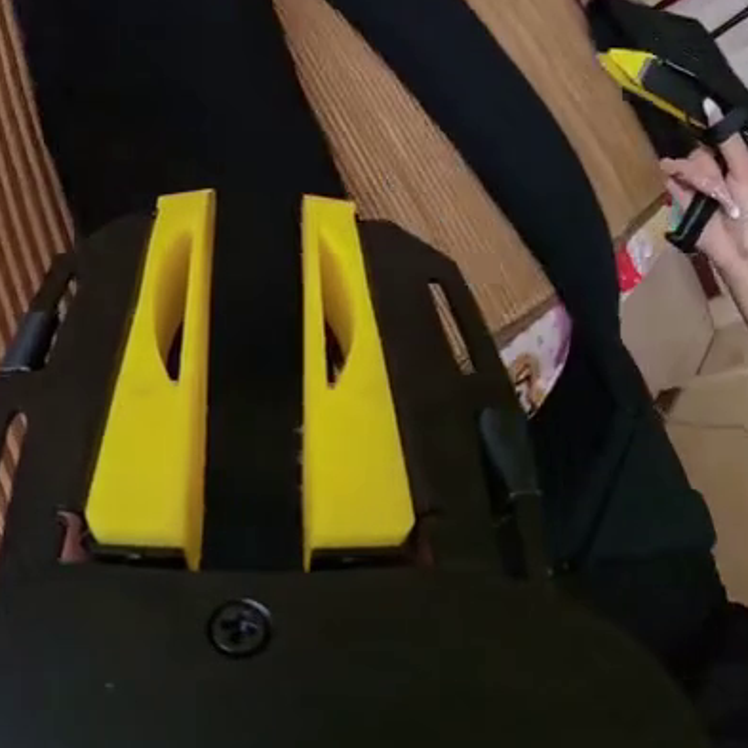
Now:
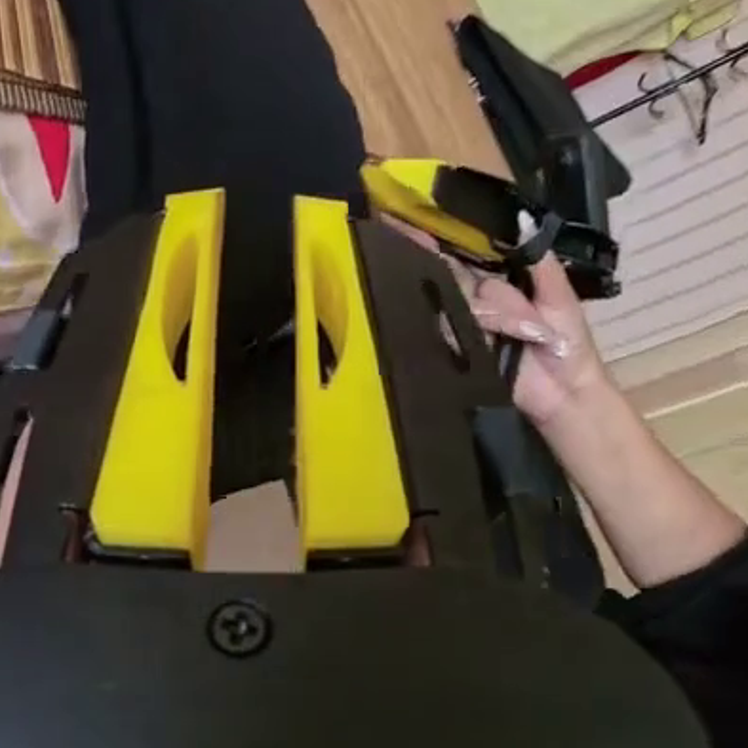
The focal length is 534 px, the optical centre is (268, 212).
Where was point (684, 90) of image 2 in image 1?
out of view
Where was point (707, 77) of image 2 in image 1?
out of view
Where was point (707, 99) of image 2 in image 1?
out of view
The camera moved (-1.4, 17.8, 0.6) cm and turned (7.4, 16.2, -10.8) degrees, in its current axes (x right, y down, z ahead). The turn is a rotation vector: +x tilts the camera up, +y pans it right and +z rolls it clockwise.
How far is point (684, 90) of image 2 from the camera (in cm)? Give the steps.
Match in image 1: out of view, so can't triangulate
Depth ≈ 189.9 cm
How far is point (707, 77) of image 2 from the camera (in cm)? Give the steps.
Match in image 1: out of view, so can't triangulate
Depth ≈ 182.4 cm
